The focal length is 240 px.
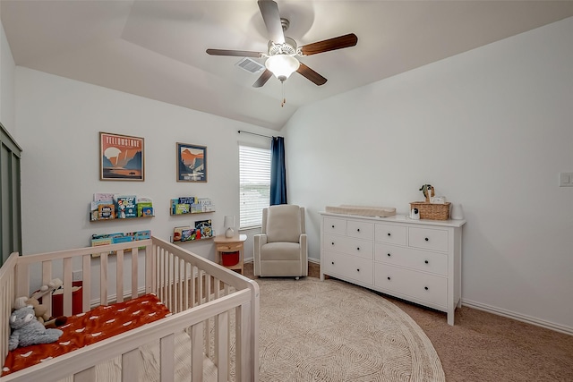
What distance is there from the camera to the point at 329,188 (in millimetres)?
3732

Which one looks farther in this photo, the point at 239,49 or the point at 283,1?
the point at 239,49

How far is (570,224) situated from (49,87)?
15.7 feet

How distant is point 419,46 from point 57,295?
404 cm

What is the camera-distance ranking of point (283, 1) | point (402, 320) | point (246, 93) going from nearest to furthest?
1. point (283, 1)
2. point (402, 320)
3. point (246, 93)

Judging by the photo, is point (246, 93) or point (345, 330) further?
point (246, 93)

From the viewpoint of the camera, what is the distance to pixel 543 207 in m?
2.12

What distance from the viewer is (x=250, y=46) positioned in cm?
241

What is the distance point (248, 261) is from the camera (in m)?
3.94

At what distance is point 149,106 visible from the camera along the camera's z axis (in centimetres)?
290

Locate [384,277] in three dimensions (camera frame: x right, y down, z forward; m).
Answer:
(1.07, 0.95, 2.61)

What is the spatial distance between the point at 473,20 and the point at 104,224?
4056 millimetres

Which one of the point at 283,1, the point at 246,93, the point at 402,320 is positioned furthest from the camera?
the point at 246,93

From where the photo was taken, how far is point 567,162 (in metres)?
2.02

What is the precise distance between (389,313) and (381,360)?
2.28 ft

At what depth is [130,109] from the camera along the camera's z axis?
9.04ft

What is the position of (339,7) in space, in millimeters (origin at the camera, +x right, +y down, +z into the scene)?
(432, -1490, 1941)

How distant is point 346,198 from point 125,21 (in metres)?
3.11

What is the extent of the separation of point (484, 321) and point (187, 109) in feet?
13.3

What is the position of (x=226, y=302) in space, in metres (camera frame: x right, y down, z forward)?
(-0.26, 0.48, 1.03)

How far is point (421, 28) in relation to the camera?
2188 millimetres

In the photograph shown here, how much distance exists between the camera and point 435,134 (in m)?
2.69
